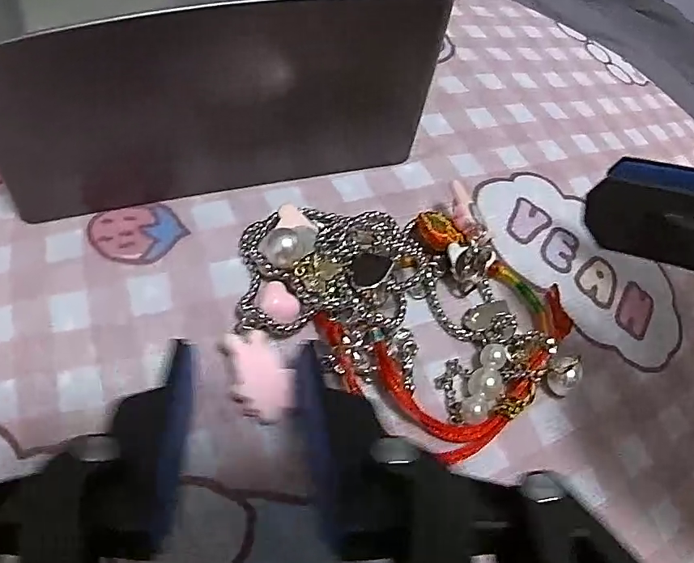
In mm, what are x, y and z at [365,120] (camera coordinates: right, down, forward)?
(7, -51, 154)

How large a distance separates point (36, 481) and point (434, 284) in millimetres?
120

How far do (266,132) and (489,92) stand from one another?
12.5cm

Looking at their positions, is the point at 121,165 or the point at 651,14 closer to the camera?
the point at 121,165

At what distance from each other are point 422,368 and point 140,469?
0.084m

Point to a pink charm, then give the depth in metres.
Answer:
(262, 389), 0.121 metres

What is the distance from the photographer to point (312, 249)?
0.142 m

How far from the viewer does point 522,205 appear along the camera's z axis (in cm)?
17.8

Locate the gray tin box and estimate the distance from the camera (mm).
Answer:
(194, 74), 117 mm

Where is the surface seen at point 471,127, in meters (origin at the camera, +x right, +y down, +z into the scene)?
(0.054, -0.062, 0.198)

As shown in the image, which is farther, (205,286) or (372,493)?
(205,286)

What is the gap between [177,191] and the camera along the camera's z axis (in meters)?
0.150

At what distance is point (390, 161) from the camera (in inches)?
6.92

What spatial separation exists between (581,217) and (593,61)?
15.2cm

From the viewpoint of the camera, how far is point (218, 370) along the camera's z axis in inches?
4.94

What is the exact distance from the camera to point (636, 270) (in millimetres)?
171

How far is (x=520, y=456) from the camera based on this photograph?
126 millimetres

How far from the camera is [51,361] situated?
0.116 metres

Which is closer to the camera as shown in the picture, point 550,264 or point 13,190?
point 13,190
